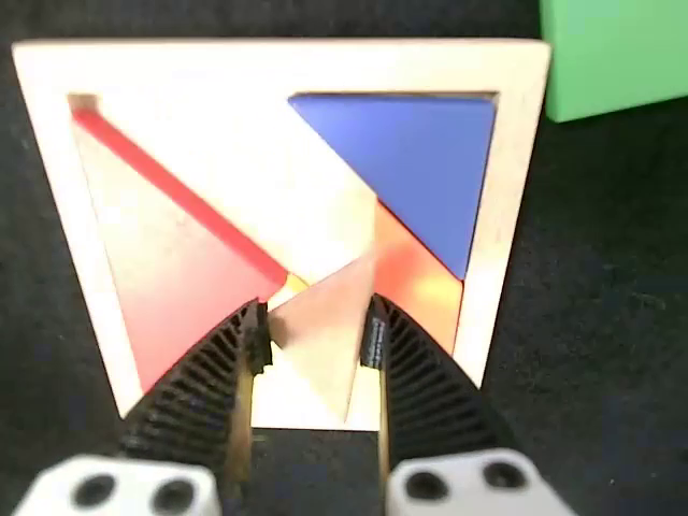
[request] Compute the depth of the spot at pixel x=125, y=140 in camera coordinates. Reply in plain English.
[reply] 0.127 m, roughly.
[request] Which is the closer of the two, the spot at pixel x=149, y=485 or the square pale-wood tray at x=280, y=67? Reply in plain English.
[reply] The spot at pixel x=149, y=485 is closer.
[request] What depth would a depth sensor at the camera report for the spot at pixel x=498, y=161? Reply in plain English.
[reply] About 0.121 m.
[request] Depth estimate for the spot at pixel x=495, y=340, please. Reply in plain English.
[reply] It's about 0.155 m away.
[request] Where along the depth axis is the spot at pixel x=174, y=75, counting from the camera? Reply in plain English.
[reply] The spot at pixel x=174, y=75 sits about 0.115 m away.
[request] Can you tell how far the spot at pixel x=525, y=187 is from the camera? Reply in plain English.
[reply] Maybe 0.131 m.
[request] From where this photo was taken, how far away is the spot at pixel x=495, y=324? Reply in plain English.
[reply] Estimated at 0.153 m.
